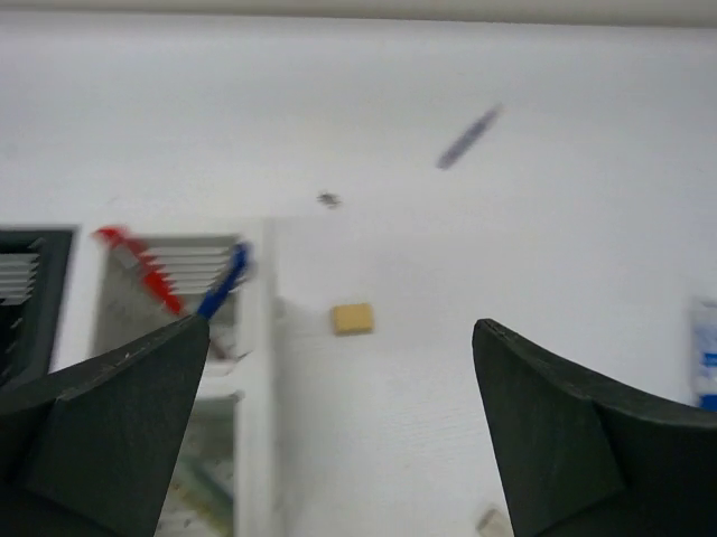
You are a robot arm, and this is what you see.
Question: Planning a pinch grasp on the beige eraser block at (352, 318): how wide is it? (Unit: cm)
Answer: Looks like 3.2 centimeters.

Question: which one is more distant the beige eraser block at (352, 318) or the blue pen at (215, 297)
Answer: The beige eraser block sits farther back.

